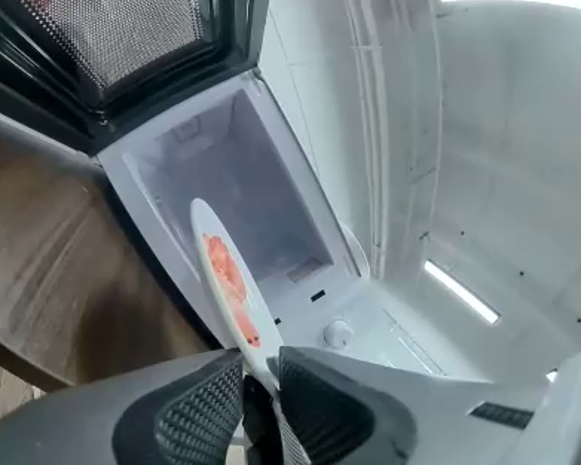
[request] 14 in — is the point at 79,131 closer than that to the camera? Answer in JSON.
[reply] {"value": true}
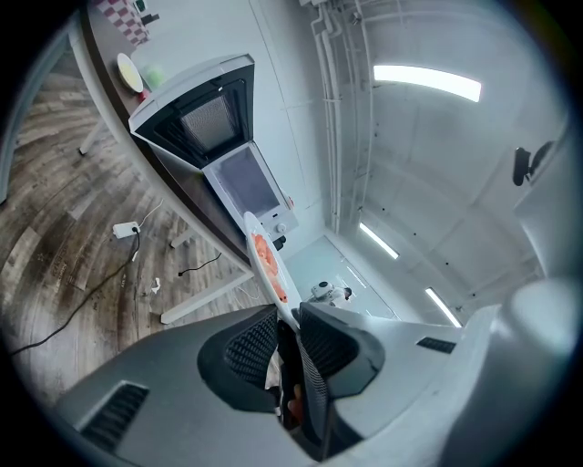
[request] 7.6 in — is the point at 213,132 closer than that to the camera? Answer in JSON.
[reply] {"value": false}
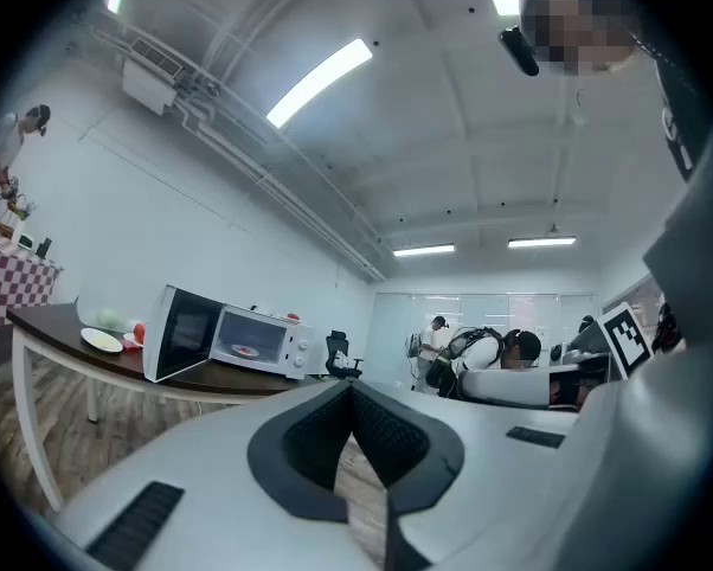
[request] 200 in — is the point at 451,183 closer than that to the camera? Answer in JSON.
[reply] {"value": true}
